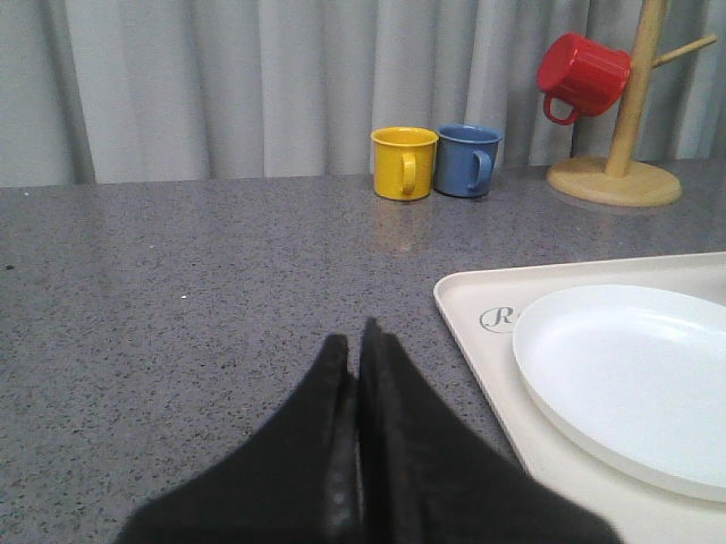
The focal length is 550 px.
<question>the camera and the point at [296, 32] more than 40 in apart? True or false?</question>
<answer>False.</answer>
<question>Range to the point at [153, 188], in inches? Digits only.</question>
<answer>25.9</answer>
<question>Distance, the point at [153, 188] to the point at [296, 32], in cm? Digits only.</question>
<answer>24.6</answer>
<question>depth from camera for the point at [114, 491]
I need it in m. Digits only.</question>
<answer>0.276</answer>
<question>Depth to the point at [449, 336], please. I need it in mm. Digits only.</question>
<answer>397</answer>
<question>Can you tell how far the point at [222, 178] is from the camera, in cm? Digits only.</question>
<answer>69.9</answer>
